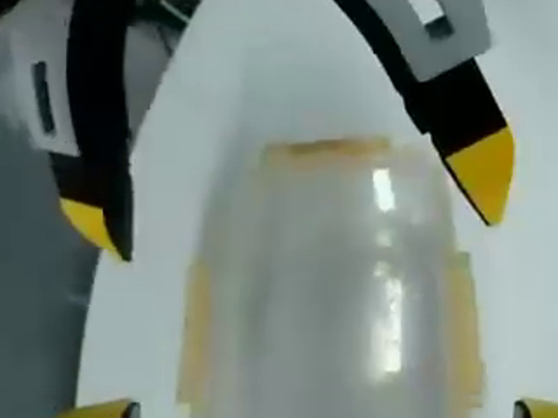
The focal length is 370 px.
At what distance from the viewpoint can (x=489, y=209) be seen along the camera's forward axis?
0.101 meters

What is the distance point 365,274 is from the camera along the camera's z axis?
0.212m

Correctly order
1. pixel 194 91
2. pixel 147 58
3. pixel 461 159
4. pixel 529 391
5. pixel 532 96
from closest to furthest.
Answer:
pixel 461 159 < pixel 529 391 < pixel 532 96 < pixel 194 91 < pixel 147 58

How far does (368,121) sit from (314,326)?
155 mm

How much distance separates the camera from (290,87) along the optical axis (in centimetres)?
30.5

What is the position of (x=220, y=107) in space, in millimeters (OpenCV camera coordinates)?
(-53, -90, 316)

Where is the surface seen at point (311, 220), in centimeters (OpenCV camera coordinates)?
(2.1, 0.7, 23.9)

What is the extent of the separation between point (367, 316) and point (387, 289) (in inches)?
0.78

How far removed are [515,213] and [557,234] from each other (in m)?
0.033

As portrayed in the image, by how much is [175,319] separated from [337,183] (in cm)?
14.2

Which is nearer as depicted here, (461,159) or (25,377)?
(461,159)

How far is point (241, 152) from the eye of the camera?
283 millimetres

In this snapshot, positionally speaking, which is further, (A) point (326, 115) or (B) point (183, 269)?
(A) point (326, 115)

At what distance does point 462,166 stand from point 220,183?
0.205 meters

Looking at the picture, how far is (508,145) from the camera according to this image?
8.6 cm

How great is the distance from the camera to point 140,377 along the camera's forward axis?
21.8 cm

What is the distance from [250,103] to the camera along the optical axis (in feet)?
1.010

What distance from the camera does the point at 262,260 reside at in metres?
0.234

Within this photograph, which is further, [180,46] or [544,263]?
[180,46]

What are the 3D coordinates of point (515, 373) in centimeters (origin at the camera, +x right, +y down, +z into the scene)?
(13.0, 9.1, 15.9)

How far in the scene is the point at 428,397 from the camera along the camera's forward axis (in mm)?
169

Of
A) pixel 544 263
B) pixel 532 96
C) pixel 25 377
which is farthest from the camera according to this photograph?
pixel 532 96

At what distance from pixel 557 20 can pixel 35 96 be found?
45.8 cm
